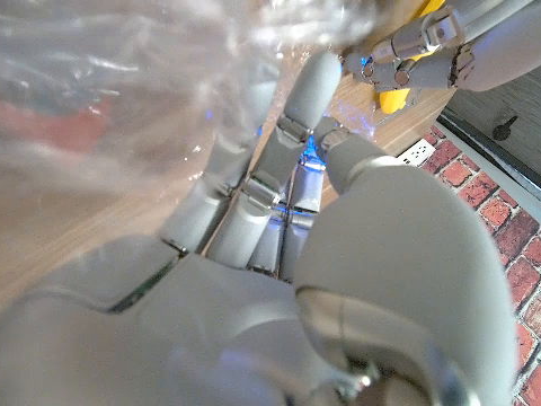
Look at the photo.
Distance (the wrap seen at (86, 68), the spot at pixel (20, 96)) - 3.0cm.
the spot at pixel (133, 152) depth beyond the wrap seen at (86, 68) - 4.7cm.
the spot at pixel (27, 72) distance from viewpoint - 11.9cm.
the spot at pixel (20, 96) camera depth - 12.4cm.
